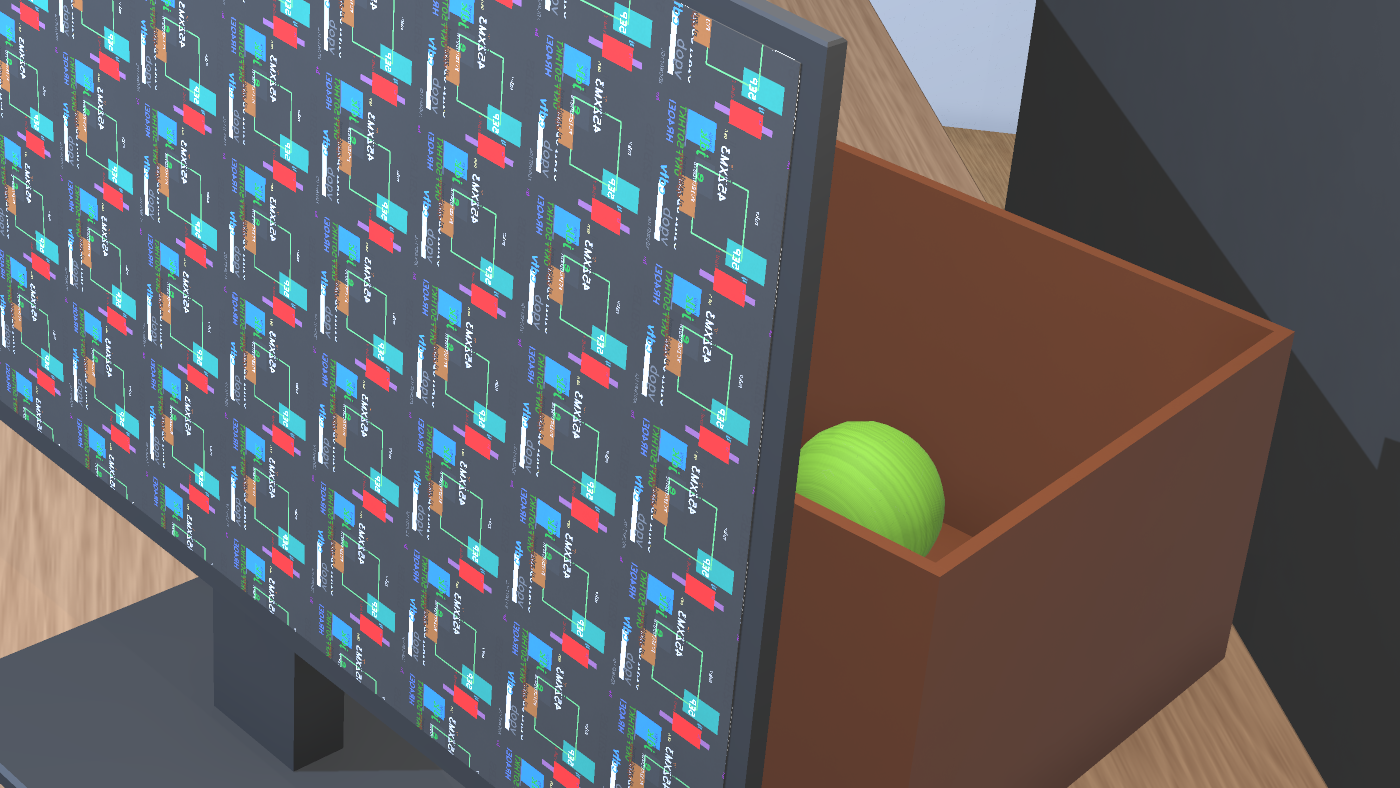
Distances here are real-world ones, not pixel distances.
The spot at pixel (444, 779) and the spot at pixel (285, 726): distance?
6.8 cm.
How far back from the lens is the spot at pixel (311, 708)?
113.4 cm.
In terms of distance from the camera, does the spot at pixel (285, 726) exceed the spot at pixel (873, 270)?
Nope.
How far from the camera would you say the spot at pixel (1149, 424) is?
111.8 cm.
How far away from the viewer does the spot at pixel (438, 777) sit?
114.7 cm.
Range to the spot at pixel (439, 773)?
115.0 cm.
